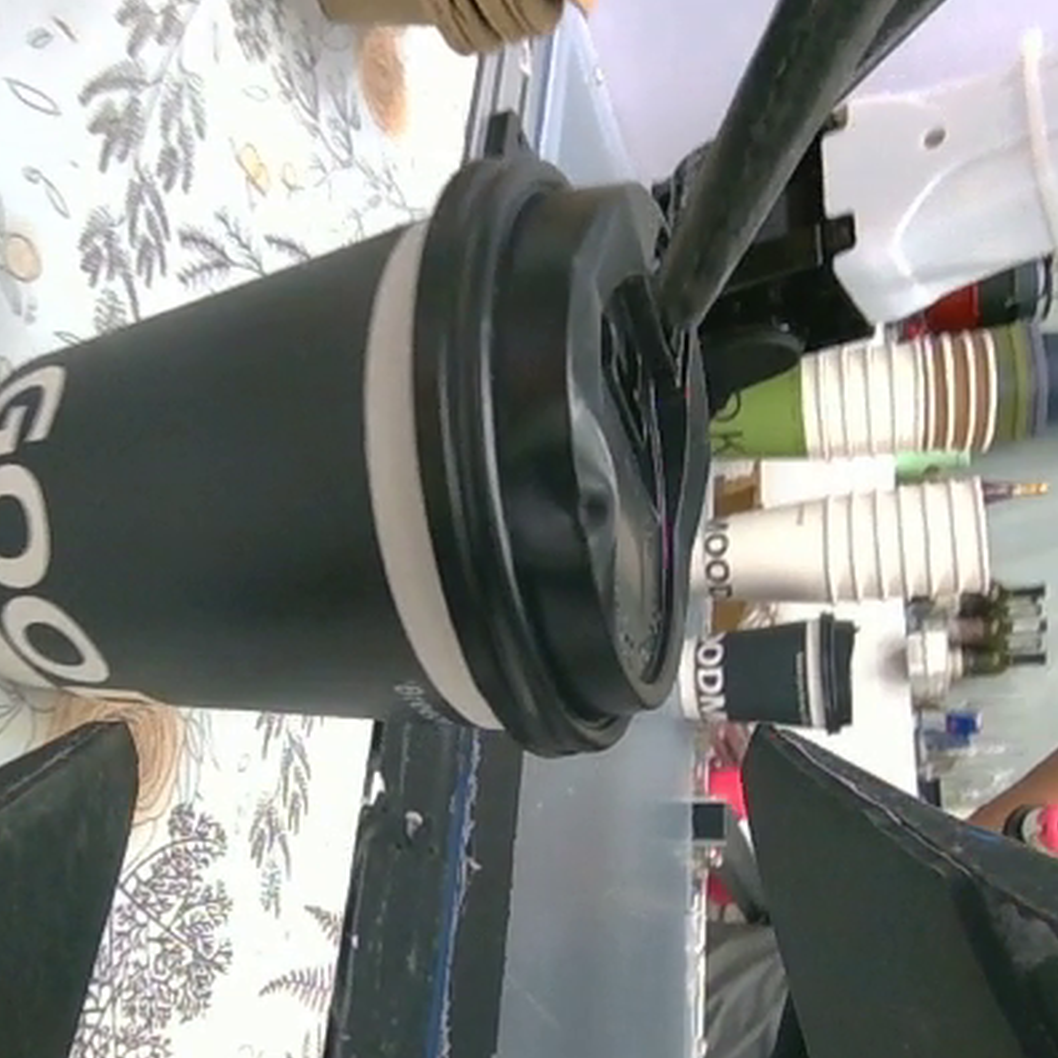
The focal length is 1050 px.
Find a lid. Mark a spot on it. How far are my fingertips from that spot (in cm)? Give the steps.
Where the fingertips would meet: pixel (439, 748), depth ≈ 14.9 cm
Lid: pixel (562, 426), depth ≈ 12.2 cm
Ahead = object depth − fingertip depth = 12.2 − 14.9 = -2.7 cm
Right of the fingertips ≈ 1.5 cm
Down from the fingertips ≈ -4.1 cm
Total distance = √(ahead² + right² + down²) = √((-2.7)² + 1.5² + (-4.1)²) = 5.1 cm
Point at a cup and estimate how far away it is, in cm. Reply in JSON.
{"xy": [348, 484], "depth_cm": 13.1}
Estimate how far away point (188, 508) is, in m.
0.146
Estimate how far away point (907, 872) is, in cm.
9.7
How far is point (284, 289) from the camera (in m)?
0.147
